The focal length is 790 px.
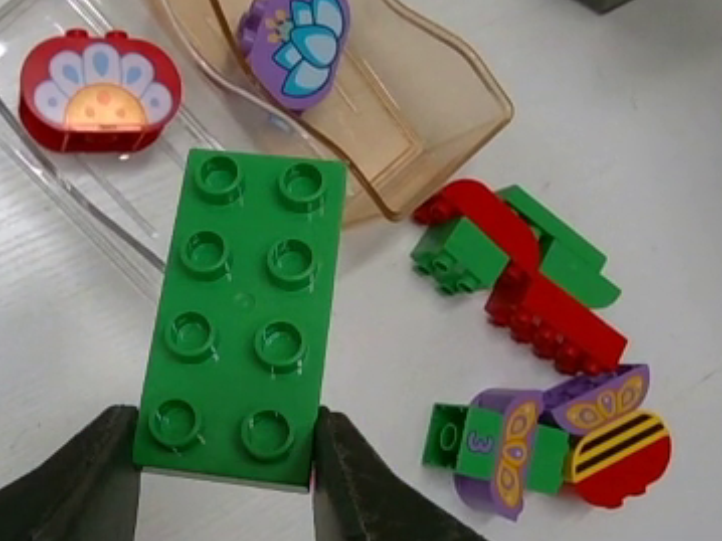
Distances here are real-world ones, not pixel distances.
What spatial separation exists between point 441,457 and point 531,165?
6.39 inches

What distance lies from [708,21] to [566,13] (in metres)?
0.103

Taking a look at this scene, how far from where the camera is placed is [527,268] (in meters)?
0.391

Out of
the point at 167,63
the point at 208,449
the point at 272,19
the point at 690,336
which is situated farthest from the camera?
the point at 690,336

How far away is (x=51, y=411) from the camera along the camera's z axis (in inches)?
12.49

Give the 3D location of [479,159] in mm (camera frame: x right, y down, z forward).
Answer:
(60, -56, 425)

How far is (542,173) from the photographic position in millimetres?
441

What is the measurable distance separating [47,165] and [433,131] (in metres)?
0.185

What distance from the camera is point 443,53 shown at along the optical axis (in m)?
0.361

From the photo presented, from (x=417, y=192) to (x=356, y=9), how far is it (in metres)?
0.099

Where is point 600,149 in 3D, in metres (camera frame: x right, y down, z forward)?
(0.129, -0.065, 0.460)

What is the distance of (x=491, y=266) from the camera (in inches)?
15.07

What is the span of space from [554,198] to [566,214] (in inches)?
0.44

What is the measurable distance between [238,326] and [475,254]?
0.251 m

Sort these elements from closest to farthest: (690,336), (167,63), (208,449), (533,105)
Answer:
(208,449)
(167,63)
(533,105)
(690,336)

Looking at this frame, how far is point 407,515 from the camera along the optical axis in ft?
0.300

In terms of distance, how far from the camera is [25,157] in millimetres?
324

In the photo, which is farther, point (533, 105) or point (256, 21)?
point (533, 105)

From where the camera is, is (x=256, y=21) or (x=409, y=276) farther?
(x=409, y=276)

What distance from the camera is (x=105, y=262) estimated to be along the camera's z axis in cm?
33.5

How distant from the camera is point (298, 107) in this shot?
0.344 meters

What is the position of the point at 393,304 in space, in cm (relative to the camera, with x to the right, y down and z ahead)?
(1.5, 1.7, 39.4)

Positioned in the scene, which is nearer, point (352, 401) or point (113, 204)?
point (113, 204)
